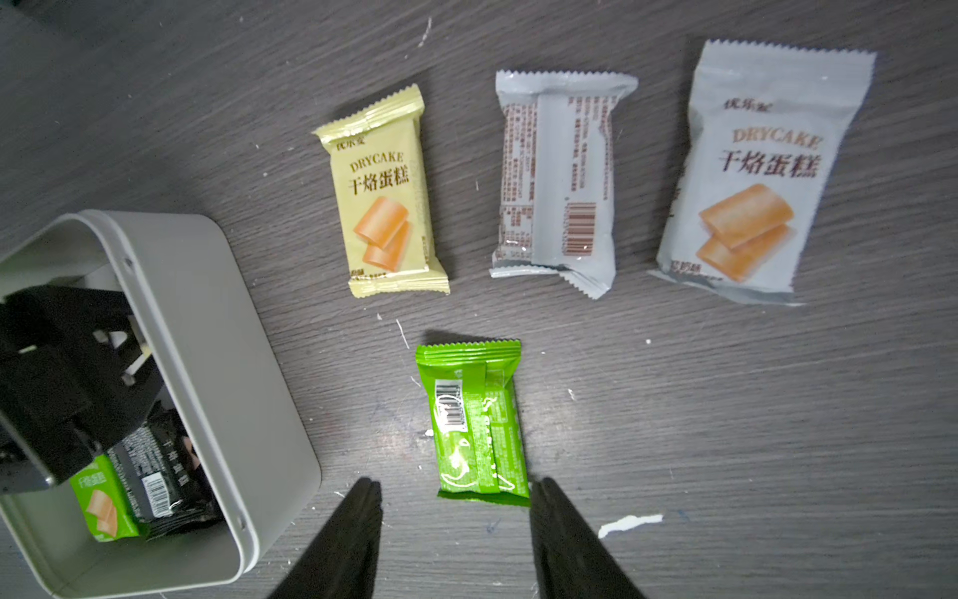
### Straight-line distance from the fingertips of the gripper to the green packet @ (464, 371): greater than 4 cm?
yes

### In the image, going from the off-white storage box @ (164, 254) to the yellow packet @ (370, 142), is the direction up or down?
up

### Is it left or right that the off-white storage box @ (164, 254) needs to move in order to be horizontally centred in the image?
right

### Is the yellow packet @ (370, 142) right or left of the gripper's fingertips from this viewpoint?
left

